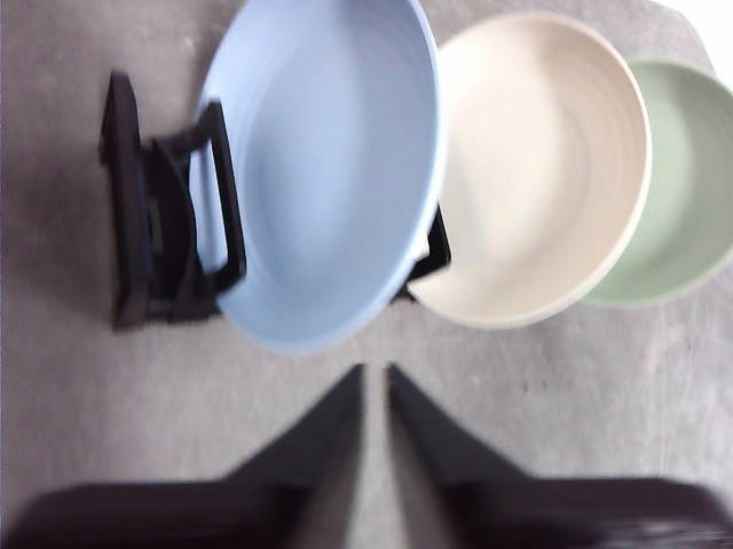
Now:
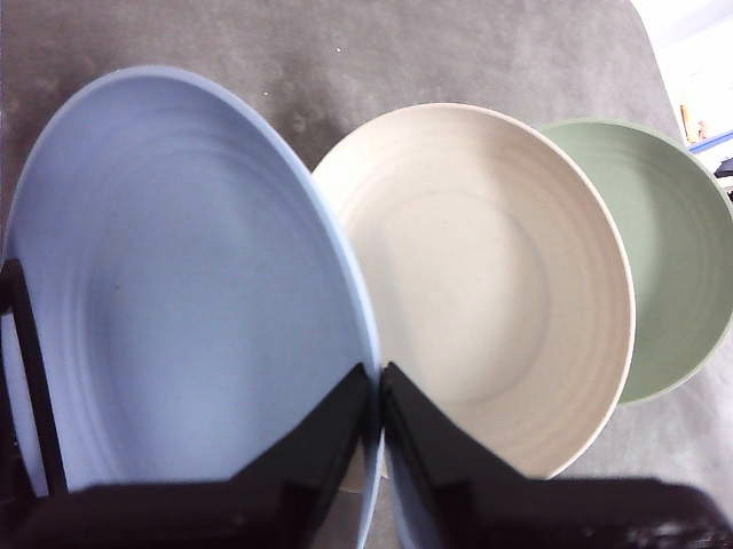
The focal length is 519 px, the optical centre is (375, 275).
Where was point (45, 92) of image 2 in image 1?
[211, 29]
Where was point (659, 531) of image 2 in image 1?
on the gripper
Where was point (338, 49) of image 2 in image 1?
hidden
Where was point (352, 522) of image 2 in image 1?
on the gripper
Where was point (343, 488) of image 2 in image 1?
on the gripper
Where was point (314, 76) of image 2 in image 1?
hidden
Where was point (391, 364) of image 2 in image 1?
on the gripper
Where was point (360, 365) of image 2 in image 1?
on the gripper
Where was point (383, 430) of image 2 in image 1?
on the gripper
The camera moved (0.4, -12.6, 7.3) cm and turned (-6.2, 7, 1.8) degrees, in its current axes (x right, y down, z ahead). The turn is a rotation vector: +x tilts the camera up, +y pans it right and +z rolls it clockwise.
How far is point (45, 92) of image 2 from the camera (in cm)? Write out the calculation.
Match in image 1: (211, 29)
Lens distortion: small
With the camera's turn undone = (211, 29) rotated by (6.2, -7, -1.8) degrees = (115, -52)
Shift in y = -52 − 92 = -144 px
Pixels from centre = -52 − 275 = -327 px
Depth = (focal length × move down − pixels from centre × move ahead) ÷ shift = (519 × (-12.6) − (-327) × 7.3) ÷ (-144) = (-6539.4 − (-2387.1)) ÷ (-144) = -4152.3 ÷ (-144) = 28.8 cm
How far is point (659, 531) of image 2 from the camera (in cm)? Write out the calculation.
Match in image 1: it moves with the camera, so can't triangulate
Estimated depth ≈ 5.2 cm
